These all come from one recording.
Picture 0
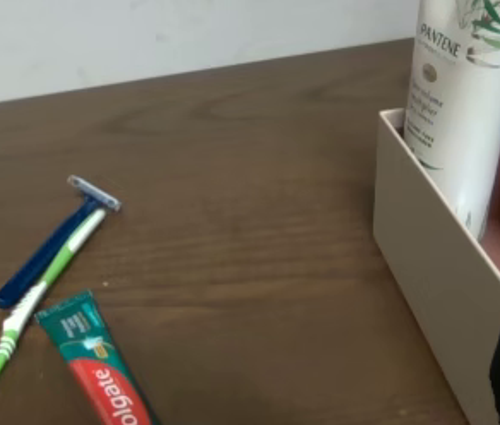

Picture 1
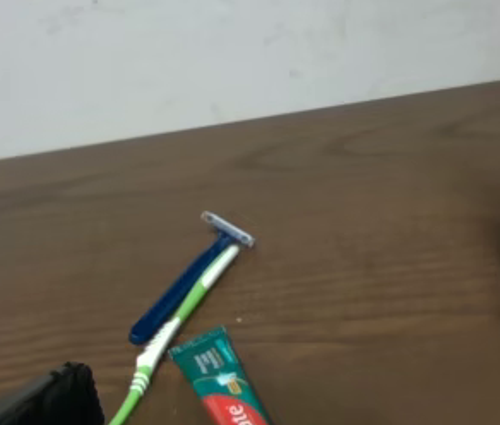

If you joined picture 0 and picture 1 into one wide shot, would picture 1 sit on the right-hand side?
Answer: No
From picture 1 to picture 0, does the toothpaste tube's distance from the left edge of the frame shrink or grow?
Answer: Shrink
